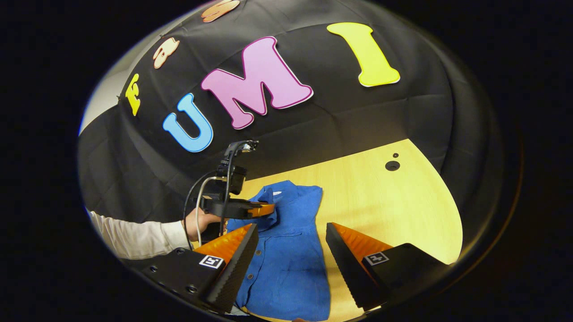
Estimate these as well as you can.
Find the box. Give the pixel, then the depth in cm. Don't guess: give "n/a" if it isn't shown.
n/a
